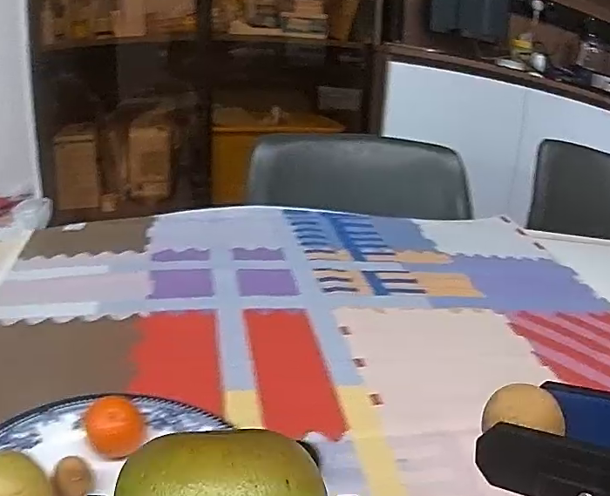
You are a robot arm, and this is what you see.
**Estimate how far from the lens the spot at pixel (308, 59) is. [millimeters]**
Around 1397mm

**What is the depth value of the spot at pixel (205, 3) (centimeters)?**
Around 116.3cm

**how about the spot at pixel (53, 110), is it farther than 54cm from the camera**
Yes

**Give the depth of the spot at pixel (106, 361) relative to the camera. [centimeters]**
Around 40.5cm

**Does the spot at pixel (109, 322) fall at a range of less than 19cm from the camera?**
No

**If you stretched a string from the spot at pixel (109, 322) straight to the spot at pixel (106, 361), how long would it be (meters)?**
Around 0.064m

